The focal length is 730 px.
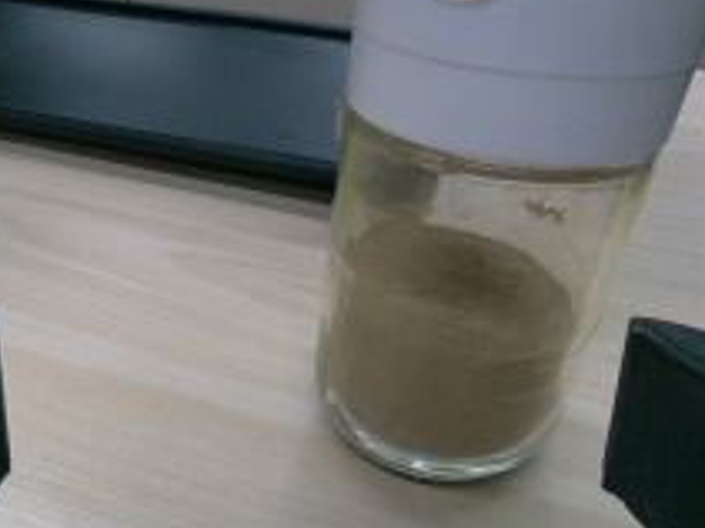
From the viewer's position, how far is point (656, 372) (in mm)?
97

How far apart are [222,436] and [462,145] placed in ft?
0.309

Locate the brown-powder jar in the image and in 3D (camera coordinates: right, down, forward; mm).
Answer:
[462,312], at (20, 9, 142)

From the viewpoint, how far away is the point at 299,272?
244 mm

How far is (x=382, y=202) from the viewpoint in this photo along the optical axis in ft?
0.456

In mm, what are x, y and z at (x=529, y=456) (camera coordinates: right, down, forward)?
(40, 45, 174)

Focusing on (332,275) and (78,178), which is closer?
(332,275)

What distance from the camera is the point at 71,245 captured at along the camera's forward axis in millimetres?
243

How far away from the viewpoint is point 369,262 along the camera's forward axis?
0.147 metres

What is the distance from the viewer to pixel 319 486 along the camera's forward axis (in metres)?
0.167

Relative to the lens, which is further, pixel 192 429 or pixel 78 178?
pixel 78 178

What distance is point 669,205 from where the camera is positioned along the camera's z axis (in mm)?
323

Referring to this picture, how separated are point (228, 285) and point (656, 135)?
139 mm

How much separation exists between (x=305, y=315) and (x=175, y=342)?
4.1 centimetres

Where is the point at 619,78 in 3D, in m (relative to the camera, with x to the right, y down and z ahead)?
(0.040, -0.028, 0.119)

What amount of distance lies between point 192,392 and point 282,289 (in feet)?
0.189

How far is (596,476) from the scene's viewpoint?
0.182 metres

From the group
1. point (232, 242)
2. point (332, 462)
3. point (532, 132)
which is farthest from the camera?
point (232, 242)
